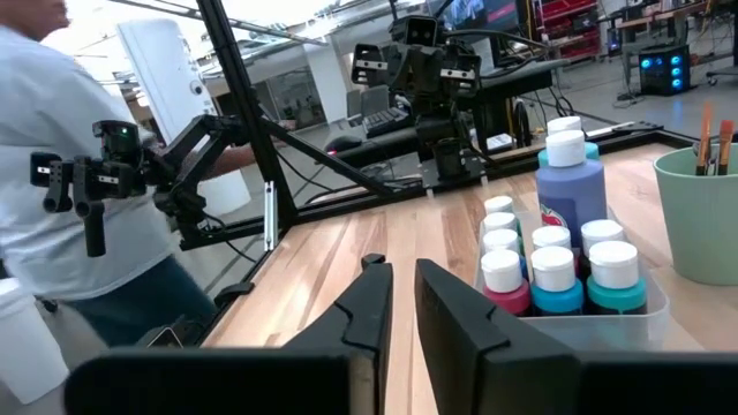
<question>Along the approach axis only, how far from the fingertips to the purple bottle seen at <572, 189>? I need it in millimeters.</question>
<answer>177 mm</answer>
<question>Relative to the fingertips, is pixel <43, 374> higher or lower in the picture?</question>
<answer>lower</answer>
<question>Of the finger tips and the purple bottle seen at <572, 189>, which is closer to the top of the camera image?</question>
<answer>the purple bottle seen at <572, 189></answer>
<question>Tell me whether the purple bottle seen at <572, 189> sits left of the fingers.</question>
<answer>no</answer>
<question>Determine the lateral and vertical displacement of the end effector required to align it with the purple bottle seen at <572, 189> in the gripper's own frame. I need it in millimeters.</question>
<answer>right 146 mm; down 31 mm</answer>
